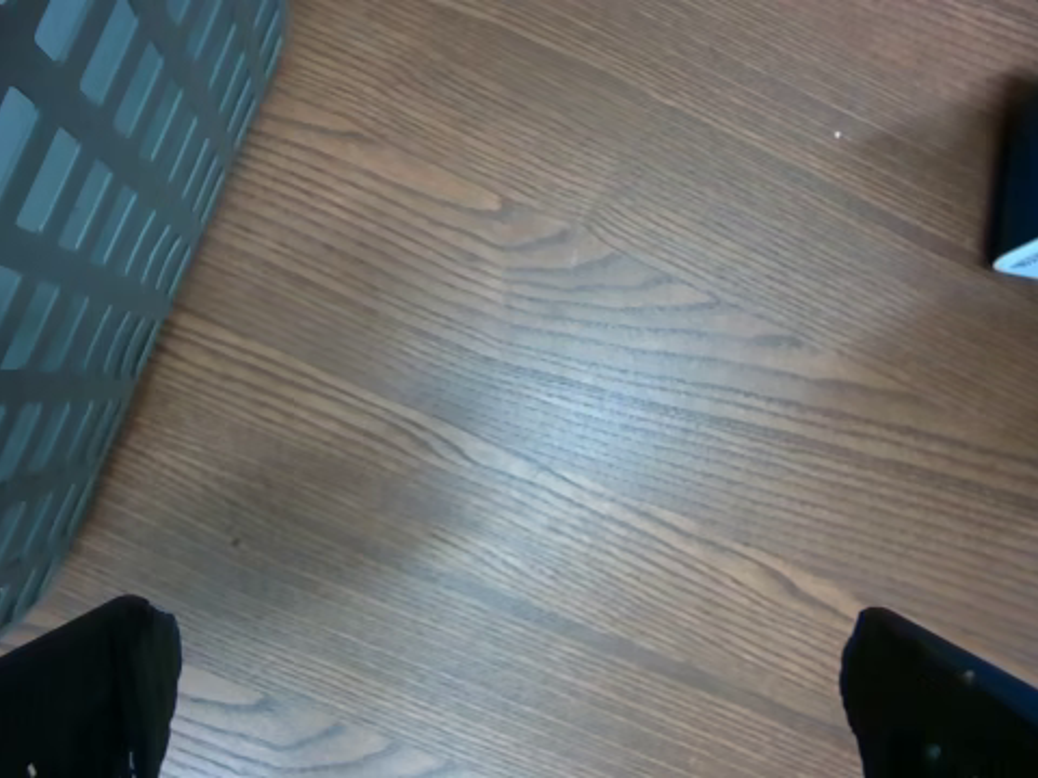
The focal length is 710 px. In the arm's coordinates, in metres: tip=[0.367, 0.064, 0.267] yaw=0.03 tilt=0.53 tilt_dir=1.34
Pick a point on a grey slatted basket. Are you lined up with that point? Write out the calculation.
Grey slatted basket: at (29, 132)
Going straight down, the gripper lands at: (423, 482)
Gap right in the image ≈ -0.100 m
Gap up in the image ≈ 0.095 m
Image right, in the arm's axes = (cos(yaw), sin(yaw)) = (cos(0.03), sin(0.03)) = (1.000, 0.030)
Image up, in the arm's axes = (-sin(yaw), cos(yaw)) = (-0.030, 1.000)
Move = gap right · image right + gap up · image up = -0.100 · (1.000, 0.030) + 0.095 · (-0.030, 1.000) = (-0.103, 0.092) m
Target = tip + move = (0.367, 0.064) + (-0.103, 0.092) = (0.264, 0.156) m
Distance to move = √((-0.103)² + 0.092²) = 0.138 m
Lined up (within 0.02 m)? 0.138 ≥ 0.02, so no
